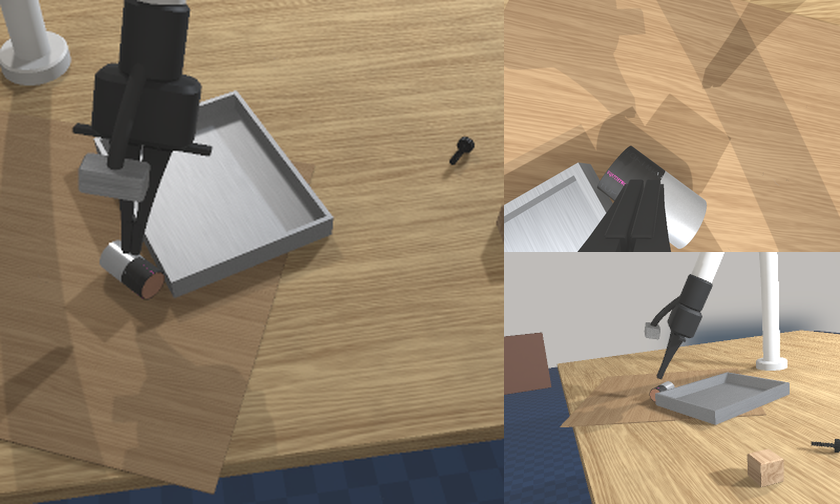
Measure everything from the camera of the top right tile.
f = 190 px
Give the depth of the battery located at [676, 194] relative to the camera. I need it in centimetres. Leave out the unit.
11
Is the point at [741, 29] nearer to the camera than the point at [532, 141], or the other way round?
point at [532, 141]
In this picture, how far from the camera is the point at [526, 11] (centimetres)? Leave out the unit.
16
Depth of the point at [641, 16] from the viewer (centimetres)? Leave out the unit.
17
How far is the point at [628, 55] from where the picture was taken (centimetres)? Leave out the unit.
16
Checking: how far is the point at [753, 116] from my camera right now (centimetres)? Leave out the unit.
16
